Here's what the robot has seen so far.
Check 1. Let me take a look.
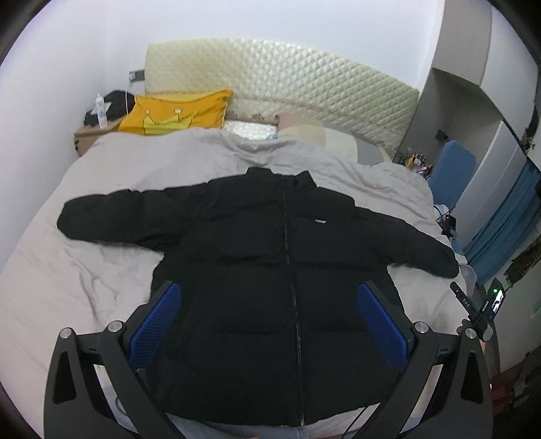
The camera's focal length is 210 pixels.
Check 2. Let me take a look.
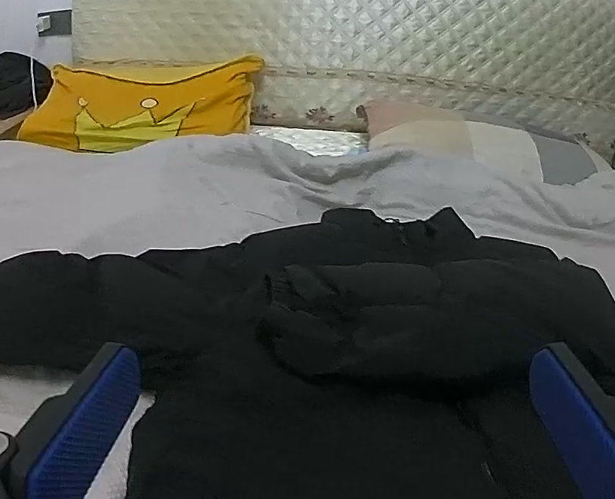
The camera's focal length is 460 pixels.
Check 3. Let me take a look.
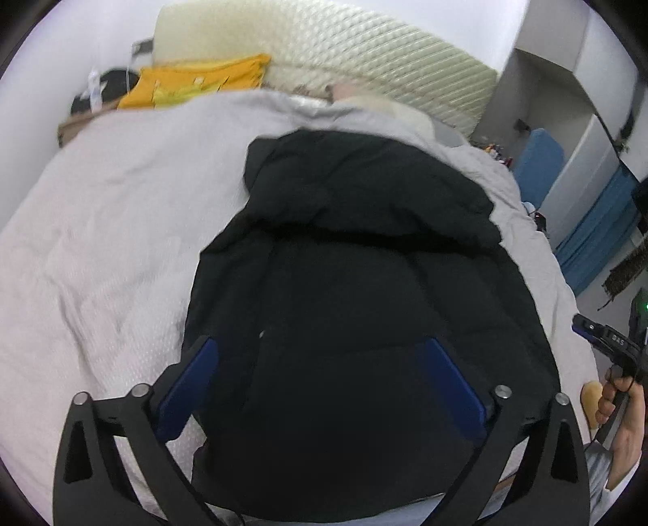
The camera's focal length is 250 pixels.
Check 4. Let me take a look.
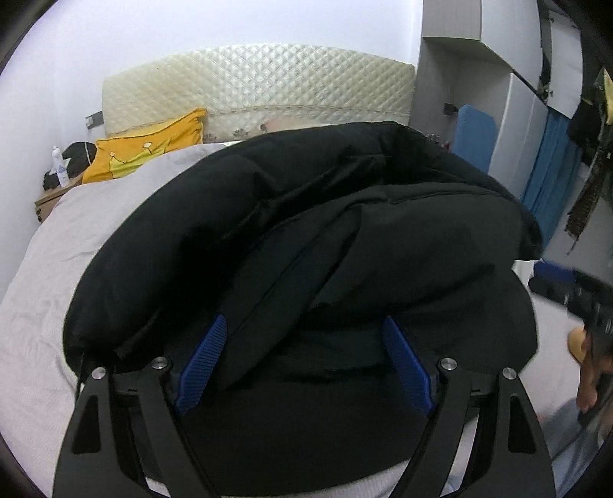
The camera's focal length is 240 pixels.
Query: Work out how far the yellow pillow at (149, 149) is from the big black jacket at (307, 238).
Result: 98.5cm
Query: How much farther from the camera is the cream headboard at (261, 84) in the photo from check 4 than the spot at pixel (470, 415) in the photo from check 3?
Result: 83.9cm
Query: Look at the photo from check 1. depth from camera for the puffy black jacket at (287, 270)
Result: 43.1cm
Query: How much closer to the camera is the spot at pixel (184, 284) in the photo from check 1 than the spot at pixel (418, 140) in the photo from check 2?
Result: 59.6cm
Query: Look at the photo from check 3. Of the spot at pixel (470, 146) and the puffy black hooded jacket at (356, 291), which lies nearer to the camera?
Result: The puffy black hooded jacket at (356, 291)
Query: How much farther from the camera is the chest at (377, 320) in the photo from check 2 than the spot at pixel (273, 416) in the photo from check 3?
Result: 26.9cm
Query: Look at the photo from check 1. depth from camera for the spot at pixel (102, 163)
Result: 62.5cm
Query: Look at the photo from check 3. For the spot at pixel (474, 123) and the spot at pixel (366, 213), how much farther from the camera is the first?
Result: 71.7cm
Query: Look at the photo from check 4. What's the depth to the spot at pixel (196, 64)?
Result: 74.5cm
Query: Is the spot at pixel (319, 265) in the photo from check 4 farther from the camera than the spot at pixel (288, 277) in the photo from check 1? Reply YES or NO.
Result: NO
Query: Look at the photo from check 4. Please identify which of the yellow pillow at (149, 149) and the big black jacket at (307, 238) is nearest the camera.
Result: The big black jacket
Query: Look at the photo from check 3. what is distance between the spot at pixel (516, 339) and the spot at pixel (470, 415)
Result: 27.3cm
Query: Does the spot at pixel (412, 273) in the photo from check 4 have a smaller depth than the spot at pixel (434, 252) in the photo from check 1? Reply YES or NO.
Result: YES
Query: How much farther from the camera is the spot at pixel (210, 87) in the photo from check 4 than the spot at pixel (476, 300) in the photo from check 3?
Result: 56.8cm
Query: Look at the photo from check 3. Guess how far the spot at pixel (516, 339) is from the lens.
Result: 24.0cm
